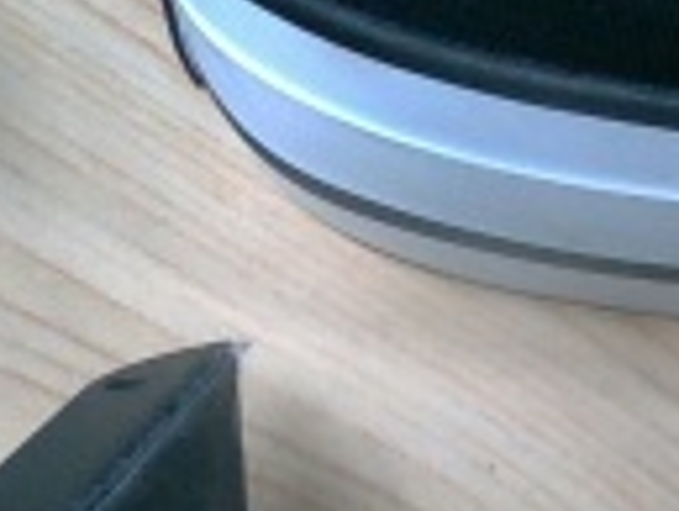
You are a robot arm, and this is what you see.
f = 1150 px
[request] Tell me the distance between the camera and point <665, 276>. Use cm.
[reply] Close to 10 cm.
[request] Give me the range from the camera to point <344, 397>. Use cm.
[reply] 11 cm or so.
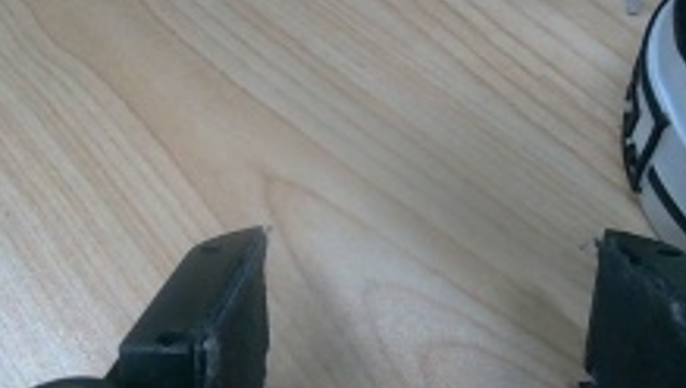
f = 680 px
[request] Tell me the distance between the camera and point <415, 151>. Use cm.
[reply] Close to 13 cm.
[request] Give me the range from the camera to point <590, 273>. Use cm.
[reply] 11 cm or so.
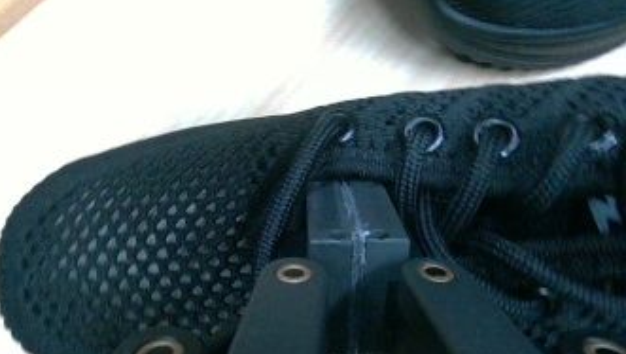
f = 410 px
[request] Tell me the distance between the camera and point <169, 334>. Use cm.
[reply] Close to 6 cm.
[request] Give me the range from the camera to point <449, 175>. Use cm.
[reply] 10 cm or so.
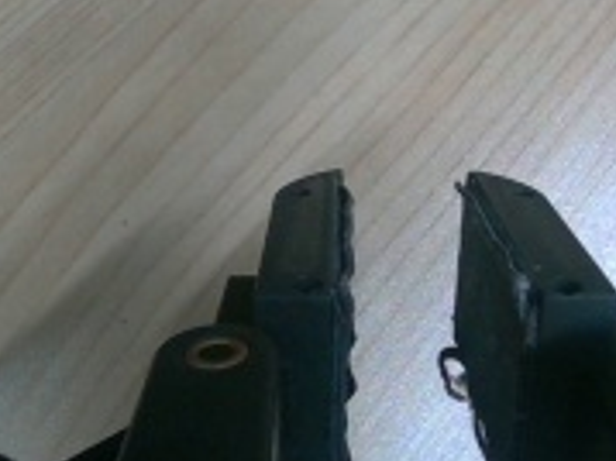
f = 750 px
[request] Tell me the distance between the camera and point <273, 376>. Use cm.
[reply] Close to 7 cm.
[request] Give me the range from the camera to point <535, 428>. Use cm.
[reply] 8 cm or so.
